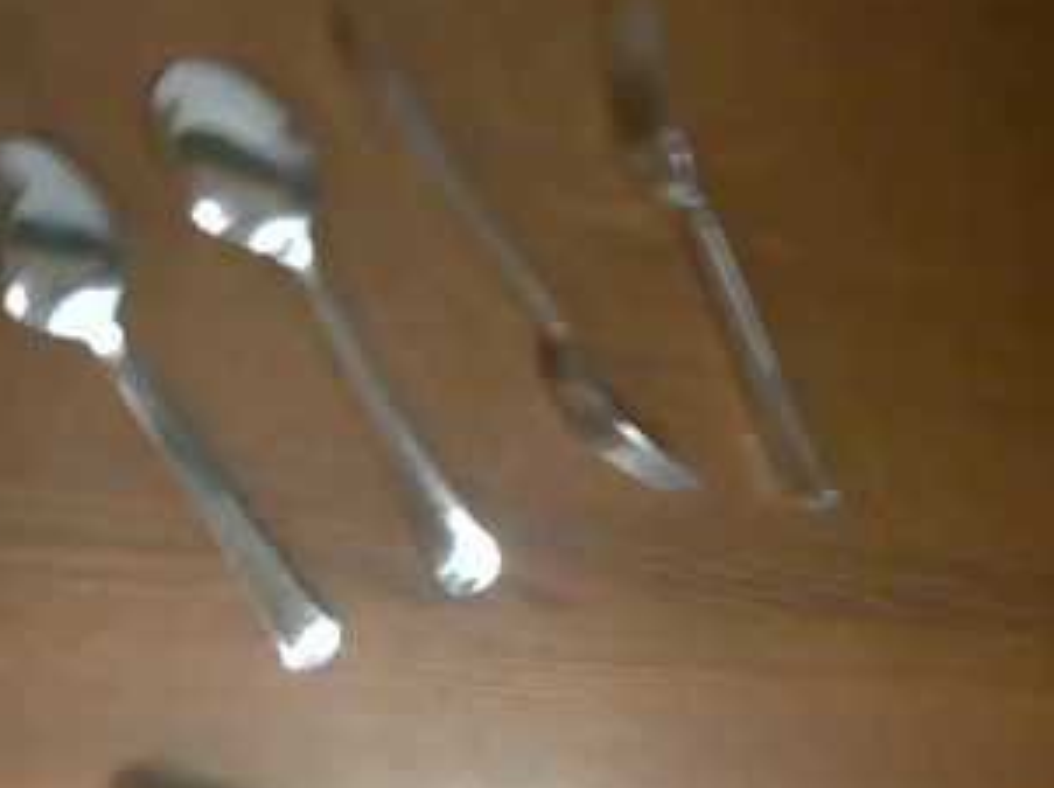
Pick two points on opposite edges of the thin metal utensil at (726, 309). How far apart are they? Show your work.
Actual size ≈ 19.2 cm
Endpoints: (614, 7), (798, 503)
Apparent size = sqrt((798 - 614)^2 + (503 - 7)^2) = 529 px
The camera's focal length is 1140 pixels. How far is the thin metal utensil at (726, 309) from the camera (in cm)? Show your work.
Depth = focal length * actual size / apparent size = 1140 * 19.2 / 529 = 41.4 cm
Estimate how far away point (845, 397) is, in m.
0.43
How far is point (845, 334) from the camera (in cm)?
42.9
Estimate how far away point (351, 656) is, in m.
0.38
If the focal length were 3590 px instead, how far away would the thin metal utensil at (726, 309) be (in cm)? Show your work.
Depth = focal length * actual size / apparent size = 3590 * 19.2 / 529 = 130.3 cm
